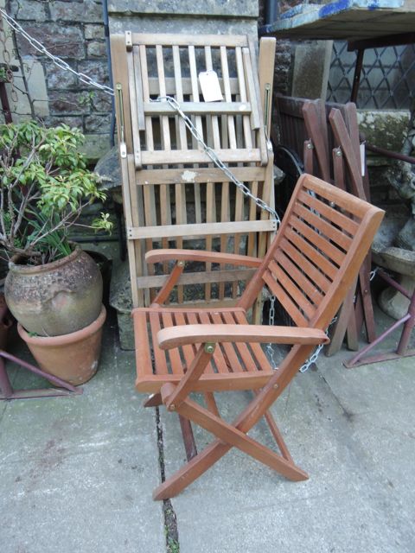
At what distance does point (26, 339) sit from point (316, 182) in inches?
68.5

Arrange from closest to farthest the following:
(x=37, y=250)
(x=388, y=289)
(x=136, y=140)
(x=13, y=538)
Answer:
(x=13, y=538), (x=136, y=140), (x=37, y=250), (x=388, y=289)

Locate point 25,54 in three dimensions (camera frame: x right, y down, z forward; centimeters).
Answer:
(-130, -158, 279)

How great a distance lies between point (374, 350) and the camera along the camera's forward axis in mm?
2662

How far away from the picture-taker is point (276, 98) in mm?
2834

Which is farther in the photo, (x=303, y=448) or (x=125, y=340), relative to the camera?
(x=125, y=340)

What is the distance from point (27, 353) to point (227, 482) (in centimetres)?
159

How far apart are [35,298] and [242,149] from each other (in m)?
1.33

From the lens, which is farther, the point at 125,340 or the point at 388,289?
the point at 388,289

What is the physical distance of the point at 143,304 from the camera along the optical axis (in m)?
2.30

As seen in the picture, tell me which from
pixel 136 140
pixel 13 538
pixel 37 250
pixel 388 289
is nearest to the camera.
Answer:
pixel 13 538

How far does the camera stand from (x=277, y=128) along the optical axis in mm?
3070

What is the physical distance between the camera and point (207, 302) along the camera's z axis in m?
2.35

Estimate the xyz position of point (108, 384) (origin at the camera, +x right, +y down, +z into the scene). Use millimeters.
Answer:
(-598, 655, 2363)

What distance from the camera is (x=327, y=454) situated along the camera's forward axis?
6.40 feet

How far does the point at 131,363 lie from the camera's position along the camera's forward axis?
2.53 m

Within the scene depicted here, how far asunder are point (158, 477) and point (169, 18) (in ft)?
7.80

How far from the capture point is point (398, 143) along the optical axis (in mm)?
3318

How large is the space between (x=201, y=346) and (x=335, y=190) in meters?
0.88

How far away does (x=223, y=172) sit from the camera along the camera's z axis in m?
2.05

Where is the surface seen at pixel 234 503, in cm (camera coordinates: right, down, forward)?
(12, 100, 172)

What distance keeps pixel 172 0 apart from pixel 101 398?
2236mm

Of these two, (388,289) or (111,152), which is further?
(388,289)
